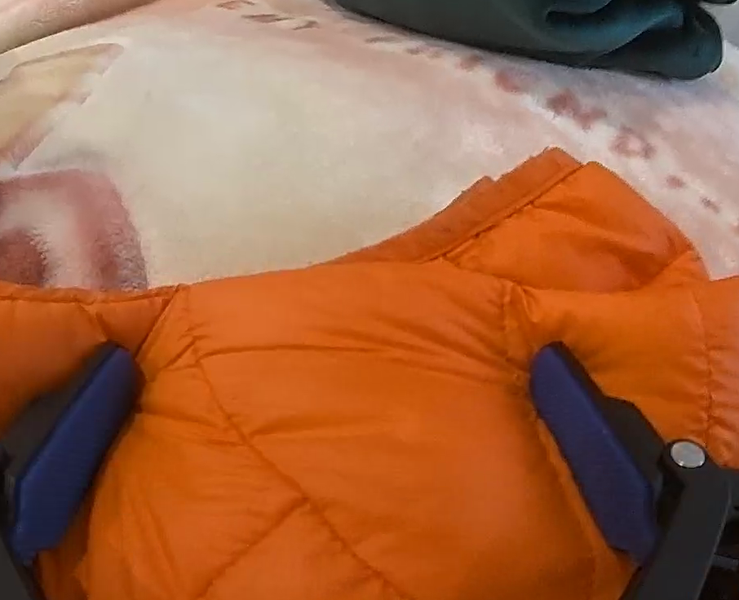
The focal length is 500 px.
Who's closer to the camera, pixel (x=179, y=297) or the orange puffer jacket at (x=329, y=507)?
orange puffer jacket at (x=329, y=507)

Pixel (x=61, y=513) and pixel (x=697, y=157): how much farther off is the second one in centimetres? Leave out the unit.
15.5

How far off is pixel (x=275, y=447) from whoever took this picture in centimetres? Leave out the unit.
9.3

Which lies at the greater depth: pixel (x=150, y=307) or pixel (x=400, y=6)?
pixel (x=400, y=6)

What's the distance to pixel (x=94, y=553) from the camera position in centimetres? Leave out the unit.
7.5

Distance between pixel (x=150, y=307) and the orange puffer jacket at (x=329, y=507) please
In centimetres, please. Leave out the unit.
6.2

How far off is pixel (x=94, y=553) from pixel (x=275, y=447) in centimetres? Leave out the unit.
4.1

